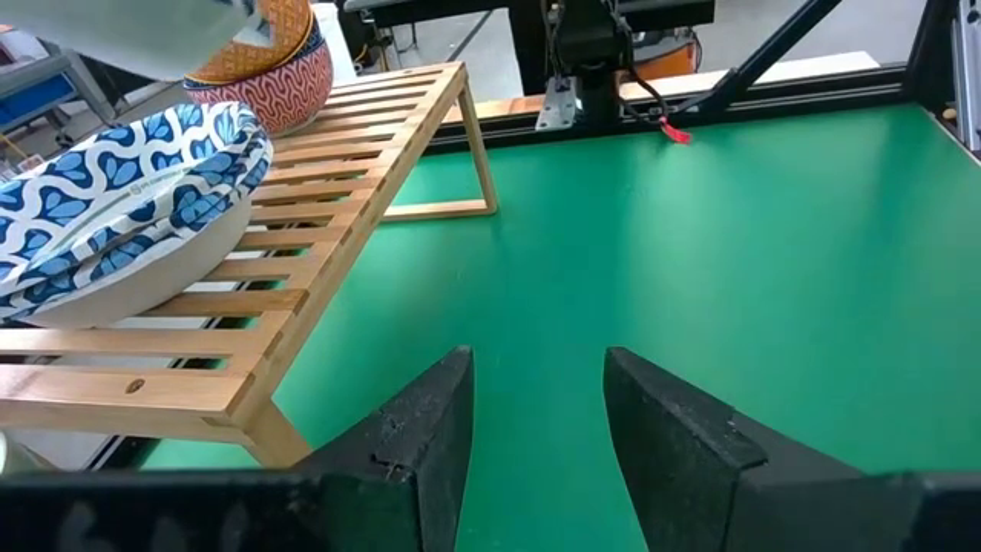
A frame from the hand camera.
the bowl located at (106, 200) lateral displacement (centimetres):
left: 23.2
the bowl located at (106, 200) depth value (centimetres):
27.8
